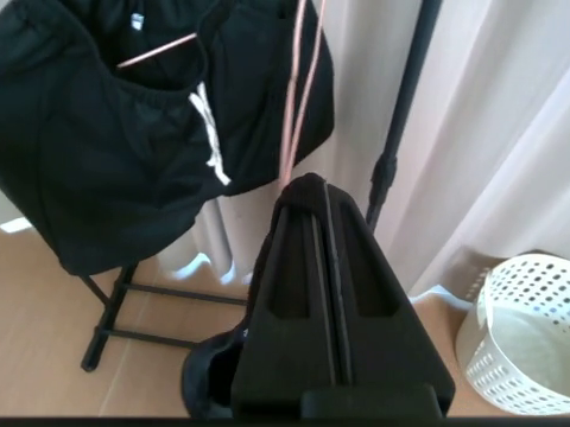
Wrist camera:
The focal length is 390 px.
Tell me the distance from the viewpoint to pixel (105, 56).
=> Roughly 17.0 inches
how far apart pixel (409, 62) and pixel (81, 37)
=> Roughly 13.5 inches
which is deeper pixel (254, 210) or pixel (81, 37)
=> Pixel (254, 210)
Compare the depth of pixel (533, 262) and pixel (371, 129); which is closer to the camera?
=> Pixel (371, 129)
